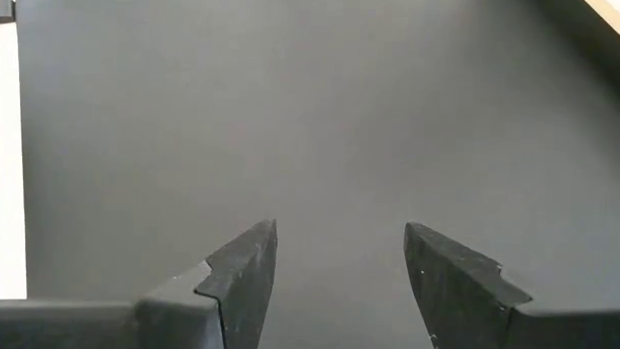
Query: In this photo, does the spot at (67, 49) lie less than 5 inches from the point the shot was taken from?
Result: No
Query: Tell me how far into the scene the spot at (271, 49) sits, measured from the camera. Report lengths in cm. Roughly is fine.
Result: Depth: 30 centimeters.
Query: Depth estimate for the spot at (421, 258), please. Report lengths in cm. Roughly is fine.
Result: That's 9 centimeters.
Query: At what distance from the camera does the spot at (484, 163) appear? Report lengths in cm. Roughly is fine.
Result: Around 26 centimeters.
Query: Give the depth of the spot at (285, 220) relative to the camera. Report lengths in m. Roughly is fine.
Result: Its depth is about 0.23 meters.
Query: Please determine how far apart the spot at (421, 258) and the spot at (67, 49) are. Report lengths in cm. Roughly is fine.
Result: It comes to 35 centimeters.
